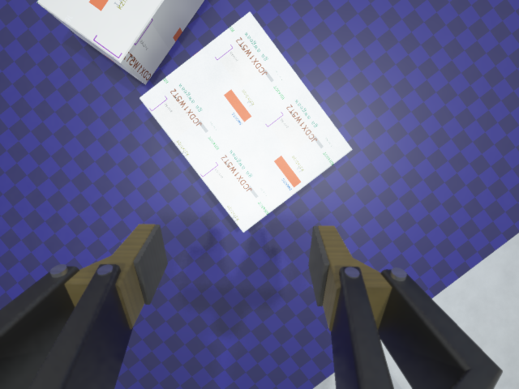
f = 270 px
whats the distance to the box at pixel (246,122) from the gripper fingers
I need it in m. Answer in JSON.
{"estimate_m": 0.103}
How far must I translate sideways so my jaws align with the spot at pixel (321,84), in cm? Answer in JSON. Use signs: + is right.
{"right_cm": 6.0}
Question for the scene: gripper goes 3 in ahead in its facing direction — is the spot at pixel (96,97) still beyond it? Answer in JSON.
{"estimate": true}
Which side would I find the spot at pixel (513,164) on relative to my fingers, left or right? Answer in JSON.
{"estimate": "right"}
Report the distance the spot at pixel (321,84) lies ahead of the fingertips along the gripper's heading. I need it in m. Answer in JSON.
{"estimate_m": 0.142}
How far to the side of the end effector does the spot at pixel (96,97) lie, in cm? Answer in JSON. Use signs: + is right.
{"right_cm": -12.4}
